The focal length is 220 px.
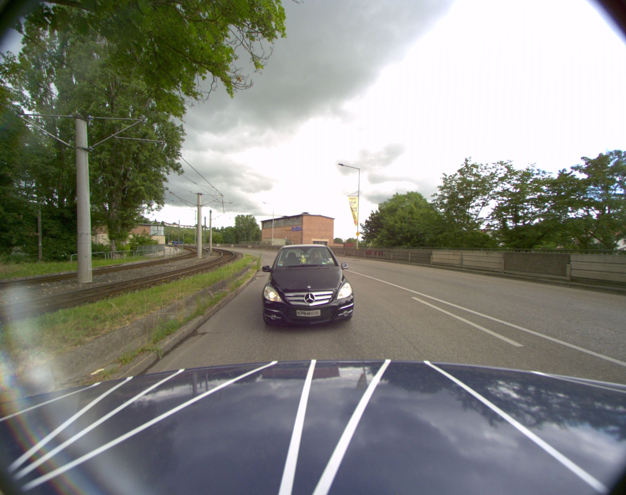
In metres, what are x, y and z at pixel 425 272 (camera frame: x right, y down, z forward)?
(5.96, 1.23, 11.82)

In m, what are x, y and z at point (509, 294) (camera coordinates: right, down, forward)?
(5.98, 1.38, 6.73)

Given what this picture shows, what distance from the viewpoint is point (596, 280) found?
6.56 metres

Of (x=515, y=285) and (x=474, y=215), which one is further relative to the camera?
(x=474, y=215)

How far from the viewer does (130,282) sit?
10.2 m

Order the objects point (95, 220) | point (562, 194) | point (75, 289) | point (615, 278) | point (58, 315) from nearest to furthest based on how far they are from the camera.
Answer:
point (58, 315)
point (615, 278)
point (75, 289)
point (562, 194)
point (95, 220)

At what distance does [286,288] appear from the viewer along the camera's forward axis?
4125mm

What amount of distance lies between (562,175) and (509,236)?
451 cm

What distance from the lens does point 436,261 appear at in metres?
13.1

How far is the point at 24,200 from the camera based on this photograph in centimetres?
1642

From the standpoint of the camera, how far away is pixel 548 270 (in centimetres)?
777

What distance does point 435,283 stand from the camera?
899 cm

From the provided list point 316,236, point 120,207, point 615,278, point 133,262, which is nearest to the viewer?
point 615,278

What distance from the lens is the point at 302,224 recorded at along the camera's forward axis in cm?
5531

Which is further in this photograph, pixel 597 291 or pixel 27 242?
pixel 27 242

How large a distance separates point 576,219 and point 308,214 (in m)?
46.7

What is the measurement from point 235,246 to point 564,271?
218ft

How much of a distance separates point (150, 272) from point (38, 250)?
15.0m

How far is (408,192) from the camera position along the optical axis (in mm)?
41314

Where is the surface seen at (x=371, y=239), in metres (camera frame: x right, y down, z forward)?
(8.83, -1.68, 34.07)

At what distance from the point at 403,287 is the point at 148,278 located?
40.5 ft

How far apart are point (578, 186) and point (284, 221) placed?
2187 inches

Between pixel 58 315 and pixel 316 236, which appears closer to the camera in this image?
pixel 58 315
